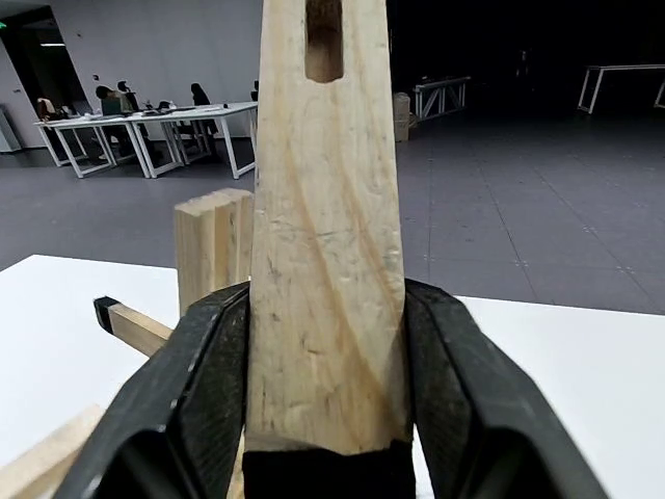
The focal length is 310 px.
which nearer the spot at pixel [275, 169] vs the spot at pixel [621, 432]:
the spot at pixel [275, 169]
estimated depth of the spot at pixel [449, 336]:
62 mm
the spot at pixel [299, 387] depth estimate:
75 mm
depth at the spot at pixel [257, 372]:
77 mm
